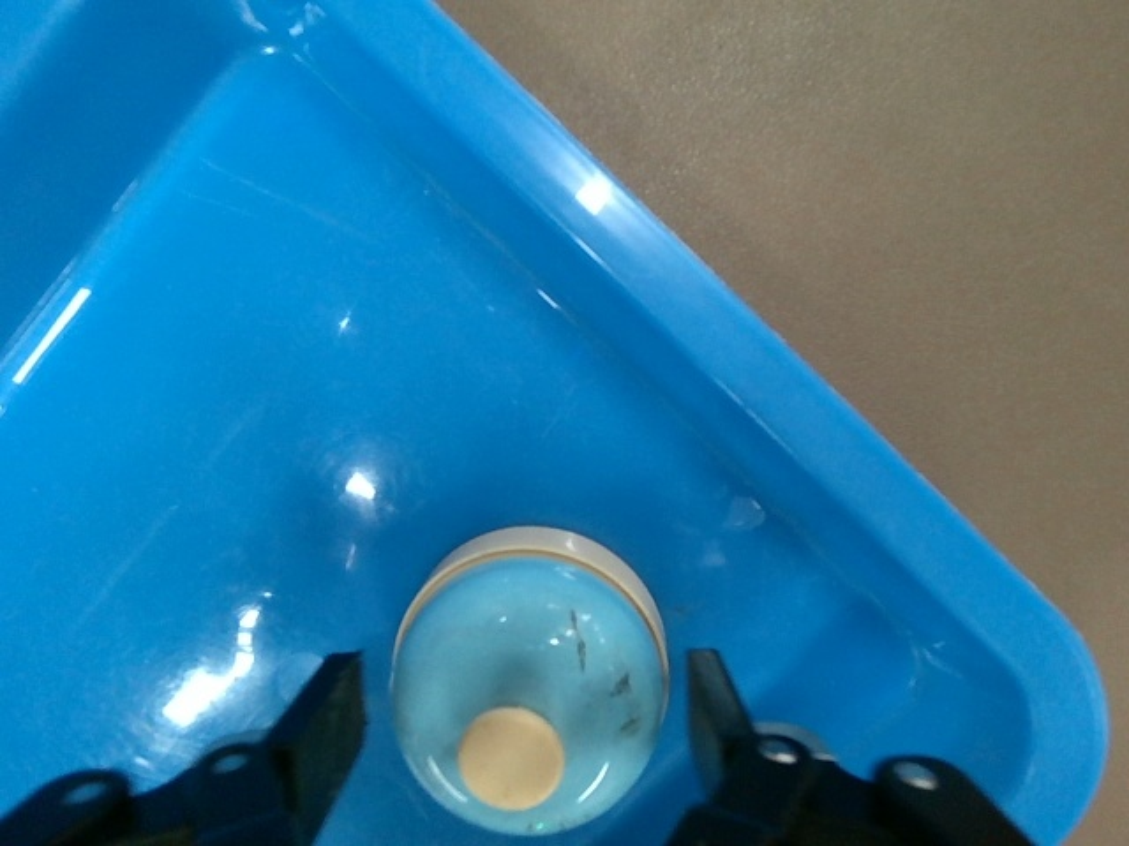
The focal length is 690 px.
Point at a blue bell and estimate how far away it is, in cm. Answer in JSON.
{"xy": [531, 679], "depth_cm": 13.5}
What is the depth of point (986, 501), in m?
0.162
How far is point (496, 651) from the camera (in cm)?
13.7
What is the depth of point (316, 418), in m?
0.165
